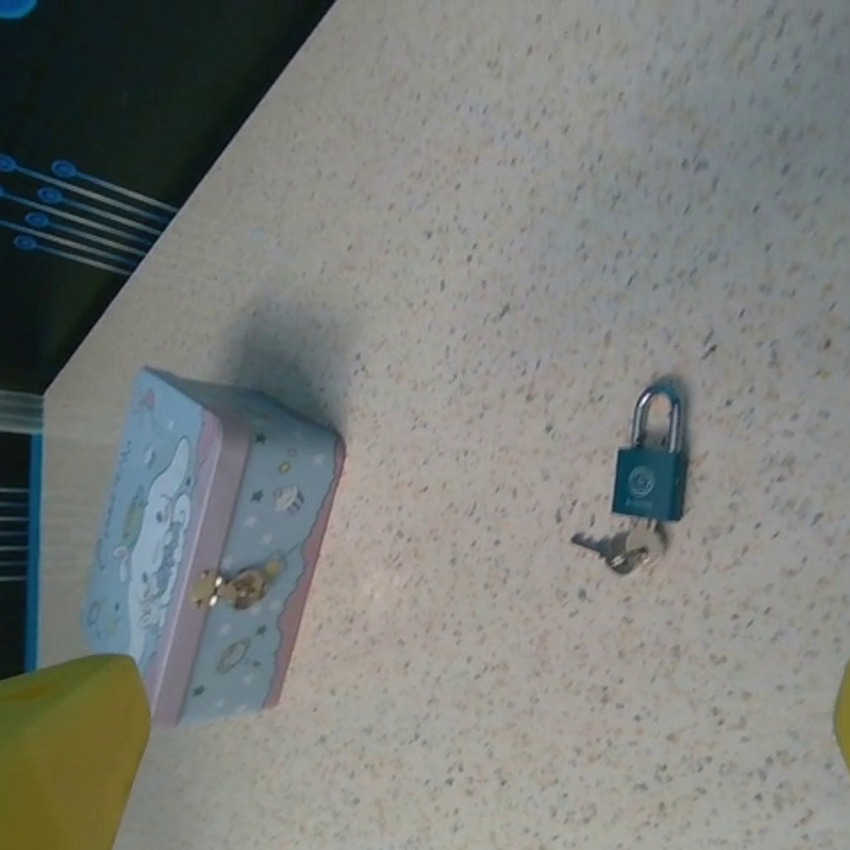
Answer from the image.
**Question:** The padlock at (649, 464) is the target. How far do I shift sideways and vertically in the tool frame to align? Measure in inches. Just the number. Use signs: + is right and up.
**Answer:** [2.2, -1.8]

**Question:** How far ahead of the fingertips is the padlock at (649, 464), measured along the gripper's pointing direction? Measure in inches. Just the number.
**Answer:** 5.6

